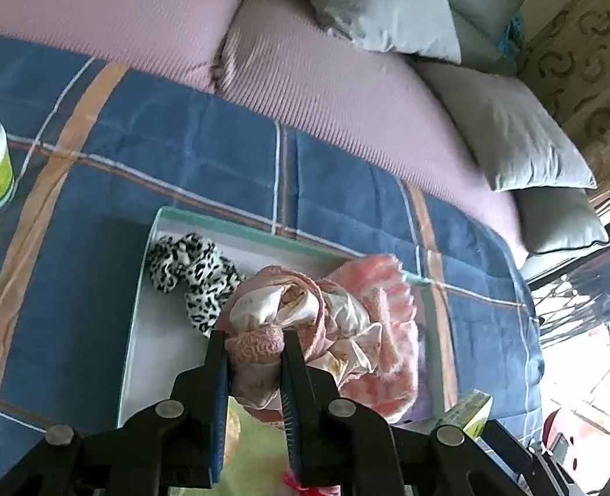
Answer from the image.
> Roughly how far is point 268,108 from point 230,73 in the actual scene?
8.1 cm
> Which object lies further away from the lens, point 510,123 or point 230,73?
point 510,123
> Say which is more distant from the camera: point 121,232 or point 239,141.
point 239,141
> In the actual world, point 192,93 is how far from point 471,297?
44.4 cm
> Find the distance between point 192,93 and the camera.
36.2 cm
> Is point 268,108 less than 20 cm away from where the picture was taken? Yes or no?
no
